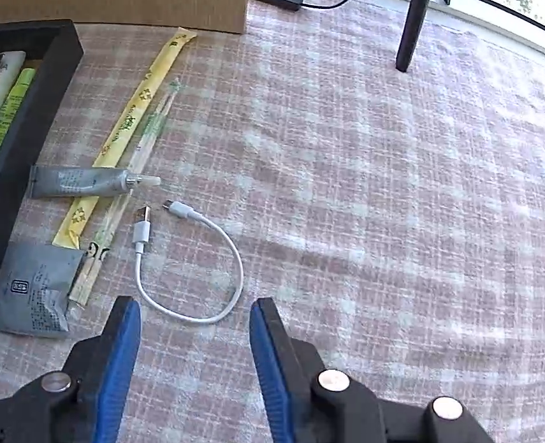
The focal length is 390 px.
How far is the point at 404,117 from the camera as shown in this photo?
35.5 centimetres

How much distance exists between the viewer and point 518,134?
14.72 inches

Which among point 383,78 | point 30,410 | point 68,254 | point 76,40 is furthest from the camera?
point 383,78

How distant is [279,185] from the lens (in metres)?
0.31

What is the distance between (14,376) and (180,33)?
35.3 cm

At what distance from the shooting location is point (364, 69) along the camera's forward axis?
0.37m

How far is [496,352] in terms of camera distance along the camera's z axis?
0.922 ft

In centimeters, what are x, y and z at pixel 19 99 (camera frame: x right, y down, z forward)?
(-22.5, -11.2, 28.8)

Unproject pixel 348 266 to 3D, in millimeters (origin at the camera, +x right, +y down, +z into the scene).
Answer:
(58, 33, 293)

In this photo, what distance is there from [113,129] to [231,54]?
0.456 ft

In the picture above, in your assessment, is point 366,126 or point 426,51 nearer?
point 366,126

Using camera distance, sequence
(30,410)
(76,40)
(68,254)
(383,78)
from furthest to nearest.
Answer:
(383,78) > (76,40) > (68,254) > (30,410)

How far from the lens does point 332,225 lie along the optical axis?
305 millimetres

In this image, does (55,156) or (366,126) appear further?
(366,126)

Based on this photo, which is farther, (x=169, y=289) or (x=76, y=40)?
(x=76, y=40)

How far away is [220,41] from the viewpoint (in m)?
0.37

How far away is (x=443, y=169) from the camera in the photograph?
0.34 meters

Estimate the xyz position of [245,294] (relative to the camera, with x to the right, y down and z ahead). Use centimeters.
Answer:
(-1.8, 5.2, 27.6)

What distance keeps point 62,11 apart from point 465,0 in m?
0.52

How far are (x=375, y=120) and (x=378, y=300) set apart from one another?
163 millimetres

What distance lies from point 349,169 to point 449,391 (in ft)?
0.66

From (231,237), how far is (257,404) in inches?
4.83

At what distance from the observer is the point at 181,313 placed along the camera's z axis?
0.27m
